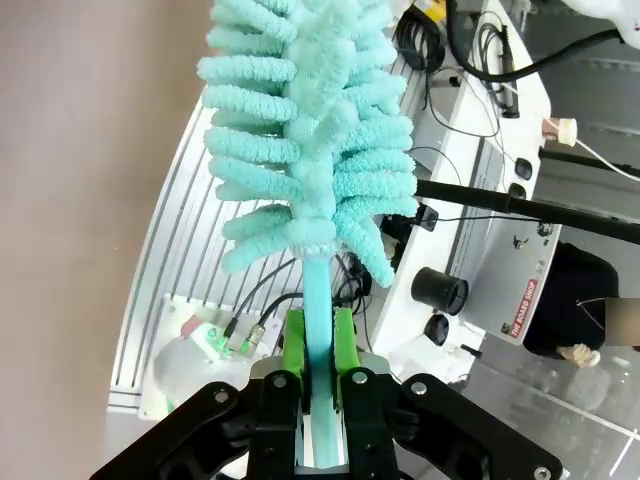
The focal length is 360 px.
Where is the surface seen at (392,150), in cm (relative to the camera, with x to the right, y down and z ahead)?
(2.2, -2.9, 10.8)

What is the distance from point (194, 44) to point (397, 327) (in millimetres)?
662

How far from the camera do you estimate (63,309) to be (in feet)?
1.06

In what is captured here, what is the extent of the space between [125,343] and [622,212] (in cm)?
256.0

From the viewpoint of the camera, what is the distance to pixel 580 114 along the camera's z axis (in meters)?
2.04

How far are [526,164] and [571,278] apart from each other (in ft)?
2.30

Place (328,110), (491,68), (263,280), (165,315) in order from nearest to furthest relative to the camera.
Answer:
1. (328,110)
2. (165,315)
3. (263,280)
4. (491,68)

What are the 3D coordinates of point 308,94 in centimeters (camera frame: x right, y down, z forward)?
(-0.4, -4.0, 9.1)

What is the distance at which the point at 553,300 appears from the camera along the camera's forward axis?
1.35 m

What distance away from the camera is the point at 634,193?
168.0 cm

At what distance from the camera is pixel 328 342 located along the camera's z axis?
125mm

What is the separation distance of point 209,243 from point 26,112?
35.6 cm

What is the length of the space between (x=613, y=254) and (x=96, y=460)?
2.51 meters

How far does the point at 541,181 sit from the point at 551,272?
1181 millimetres

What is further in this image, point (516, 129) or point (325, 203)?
point (516, 129)

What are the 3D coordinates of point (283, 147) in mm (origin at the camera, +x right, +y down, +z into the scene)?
(-10, -26, 93)

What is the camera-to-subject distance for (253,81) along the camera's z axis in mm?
94

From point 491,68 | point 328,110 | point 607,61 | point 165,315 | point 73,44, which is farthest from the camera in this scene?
point 607,61

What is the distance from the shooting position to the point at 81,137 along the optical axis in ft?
0.97

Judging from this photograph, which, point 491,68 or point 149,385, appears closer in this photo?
point 149,385

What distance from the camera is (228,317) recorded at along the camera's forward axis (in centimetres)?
60.7

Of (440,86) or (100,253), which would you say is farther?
(440,86)

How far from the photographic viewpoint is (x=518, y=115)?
822 millimetres
